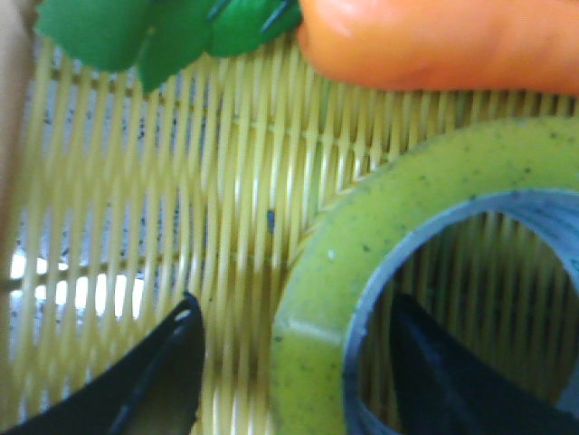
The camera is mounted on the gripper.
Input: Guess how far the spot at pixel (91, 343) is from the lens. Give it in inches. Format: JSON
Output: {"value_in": 4.4}
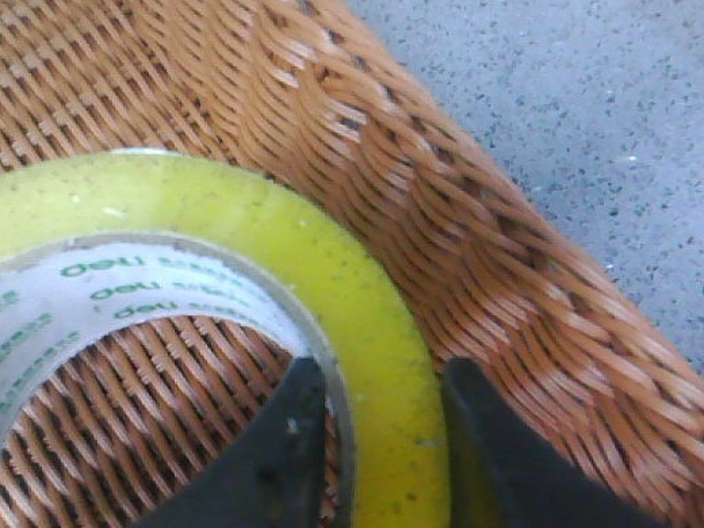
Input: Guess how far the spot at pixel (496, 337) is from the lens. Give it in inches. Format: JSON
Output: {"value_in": 6.2}
